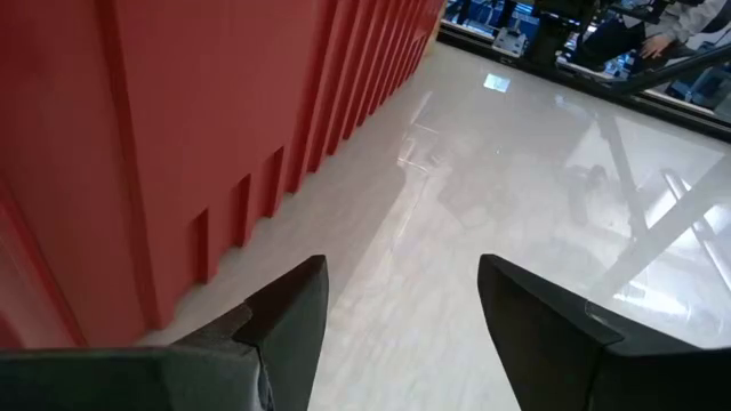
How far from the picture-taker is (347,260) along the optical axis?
23.9 centimetres

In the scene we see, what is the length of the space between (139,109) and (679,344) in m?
0.129

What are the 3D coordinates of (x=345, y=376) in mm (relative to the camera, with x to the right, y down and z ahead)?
(-12, 83, 184)

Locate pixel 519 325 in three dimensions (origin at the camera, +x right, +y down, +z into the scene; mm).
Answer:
(34, 26, 82)

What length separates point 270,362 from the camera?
0.063 metres

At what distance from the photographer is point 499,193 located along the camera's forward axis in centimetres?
33.9

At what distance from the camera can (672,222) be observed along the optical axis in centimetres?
37.5

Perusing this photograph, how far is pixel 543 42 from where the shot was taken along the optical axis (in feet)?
2.052

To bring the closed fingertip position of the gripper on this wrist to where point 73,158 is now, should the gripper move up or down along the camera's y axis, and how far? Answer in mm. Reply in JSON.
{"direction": "up", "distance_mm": 32}

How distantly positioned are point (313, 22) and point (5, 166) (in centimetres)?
13.4

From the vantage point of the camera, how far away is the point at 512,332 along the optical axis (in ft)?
0.281

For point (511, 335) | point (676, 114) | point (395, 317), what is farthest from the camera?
point (676, 114)

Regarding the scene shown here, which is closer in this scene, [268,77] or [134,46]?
[134,46]

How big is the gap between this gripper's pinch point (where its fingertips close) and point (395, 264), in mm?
138

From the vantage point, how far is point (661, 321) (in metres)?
0.265

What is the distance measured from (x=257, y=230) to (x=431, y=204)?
0.139 metres

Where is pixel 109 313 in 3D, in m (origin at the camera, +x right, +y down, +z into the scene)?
(-0.094, 0.037, 0.132)

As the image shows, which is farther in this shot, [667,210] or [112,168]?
[667,210]

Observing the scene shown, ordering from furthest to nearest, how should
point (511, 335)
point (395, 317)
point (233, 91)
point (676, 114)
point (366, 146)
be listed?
point (676, 114) > point (366, 146) > point (395, 317) > point (233, 91) > point (511, 335)

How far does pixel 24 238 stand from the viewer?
3.46 inches

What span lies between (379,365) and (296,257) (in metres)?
0.082

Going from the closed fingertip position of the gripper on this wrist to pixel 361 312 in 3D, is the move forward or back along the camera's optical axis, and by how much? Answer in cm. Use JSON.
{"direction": "forward", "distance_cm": 10.4}

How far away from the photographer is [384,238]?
0.262 m

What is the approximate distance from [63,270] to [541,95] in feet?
2.044

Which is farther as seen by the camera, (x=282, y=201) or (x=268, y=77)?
(x=282, y=201)

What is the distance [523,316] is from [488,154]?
33.4 centimetres

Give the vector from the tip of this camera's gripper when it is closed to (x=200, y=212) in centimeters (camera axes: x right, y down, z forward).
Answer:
(-8.2, -1.8, 4.8)
